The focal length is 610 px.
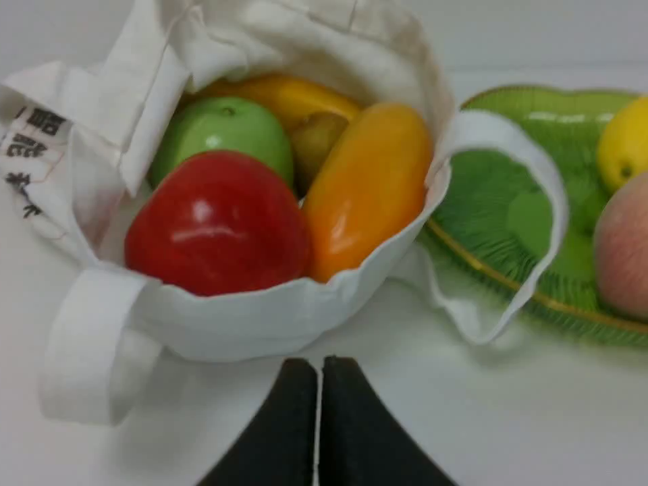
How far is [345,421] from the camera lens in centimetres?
8.9

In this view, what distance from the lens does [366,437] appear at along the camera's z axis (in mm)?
85

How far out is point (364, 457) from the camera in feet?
0.262

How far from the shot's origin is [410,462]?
79 millimetres

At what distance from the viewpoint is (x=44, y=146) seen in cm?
30.6

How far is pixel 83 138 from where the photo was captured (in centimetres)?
29.6

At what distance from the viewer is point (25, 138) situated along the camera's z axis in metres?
0.307

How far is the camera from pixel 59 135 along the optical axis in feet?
1.007

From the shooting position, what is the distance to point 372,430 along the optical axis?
87 millimetres
